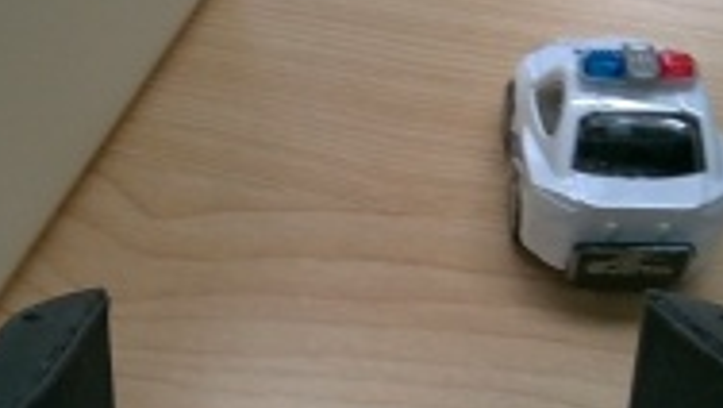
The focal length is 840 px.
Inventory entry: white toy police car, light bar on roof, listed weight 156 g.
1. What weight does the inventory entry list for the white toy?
The inventory entry lists a weight of 156 g.
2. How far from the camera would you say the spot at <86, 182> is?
203 mm
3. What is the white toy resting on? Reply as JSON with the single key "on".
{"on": "wooden surface"}
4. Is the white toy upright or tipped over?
Upright
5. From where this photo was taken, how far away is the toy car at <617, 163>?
163 mm
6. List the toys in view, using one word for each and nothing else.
Car
